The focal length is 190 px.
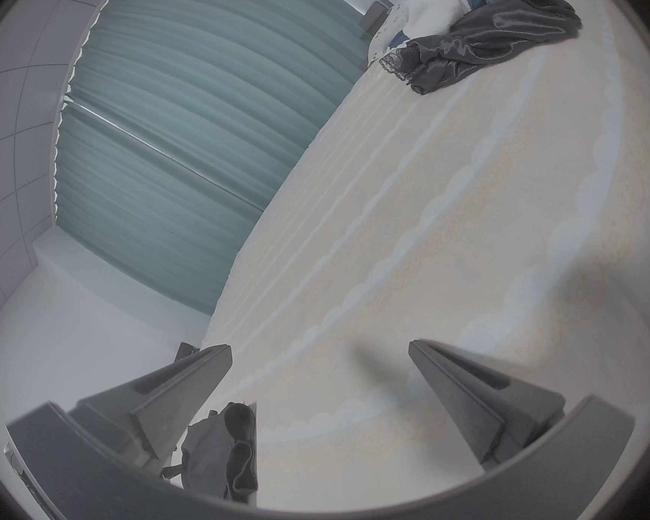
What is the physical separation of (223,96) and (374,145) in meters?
1.437

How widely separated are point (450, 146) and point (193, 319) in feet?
8.795

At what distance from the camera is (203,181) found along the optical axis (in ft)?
4.324

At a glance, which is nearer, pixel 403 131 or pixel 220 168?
pixel 403 131

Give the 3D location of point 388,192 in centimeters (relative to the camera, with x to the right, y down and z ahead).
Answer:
(6.1, -6.4, 17.6)

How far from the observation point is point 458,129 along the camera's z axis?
0.126 meters

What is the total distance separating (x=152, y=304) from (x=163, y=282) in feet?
0.979

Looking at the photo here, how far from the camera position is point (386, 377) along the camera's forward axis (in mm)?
97

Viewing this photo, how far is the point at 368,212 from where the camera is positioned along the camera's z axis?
0.627ft

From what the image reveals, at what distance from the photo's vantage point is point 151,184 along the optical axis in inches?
48.14

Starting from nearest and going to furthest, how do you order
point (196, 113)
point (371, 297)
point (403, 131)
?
point (371, 297), point (403, 131), point (196, 113)

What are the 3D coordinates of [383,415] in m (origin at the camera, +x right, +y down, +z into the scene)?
(0.032, 0.082, 0.086)

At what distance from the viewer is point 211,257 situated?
1.746 meters

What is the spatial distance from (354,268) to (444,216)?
0.275 ft

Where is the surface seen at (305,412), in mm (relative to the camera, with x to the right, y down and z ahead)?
(-13, 118, 129)

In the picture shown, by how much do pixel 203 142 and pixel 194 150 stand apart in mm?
94

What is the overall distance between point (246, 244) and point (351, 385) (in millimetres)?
1119

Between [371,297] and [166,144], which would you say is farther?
[166,144]

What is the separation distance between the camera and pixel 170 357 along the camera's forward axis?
5.964 ft

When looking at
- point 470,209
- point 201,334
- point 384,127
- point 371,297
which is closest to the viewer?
point 470,209

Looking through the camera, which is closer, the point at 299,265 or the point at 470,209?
the point at 470,209

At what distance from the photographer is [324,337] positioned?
15.8 cm

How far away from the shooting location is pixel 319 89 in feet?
3.514
